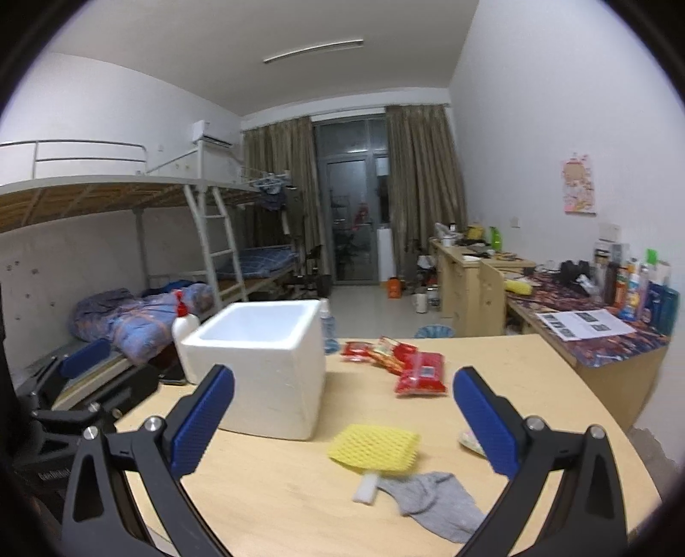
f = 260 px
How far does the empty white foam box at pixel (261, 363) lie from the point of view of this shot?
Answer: Maybe 30.1 cm.
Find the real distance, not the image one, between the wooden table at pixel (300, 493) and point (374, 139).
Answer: Straight line: 414.0 cm.
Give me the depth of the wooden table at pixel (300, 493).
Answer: I'd estimate 24.5 cm.
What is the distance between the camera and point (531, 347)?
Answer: That's 50.6 cm.
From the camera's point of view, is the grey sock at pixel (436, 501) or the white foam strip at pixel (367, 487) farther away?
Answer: That's the white foam strip.
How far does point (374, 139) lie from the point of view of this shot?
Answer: Somewhere near 347.8 cm.
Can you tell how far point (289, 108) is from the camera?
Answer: Its depth is about 341.4 cm.
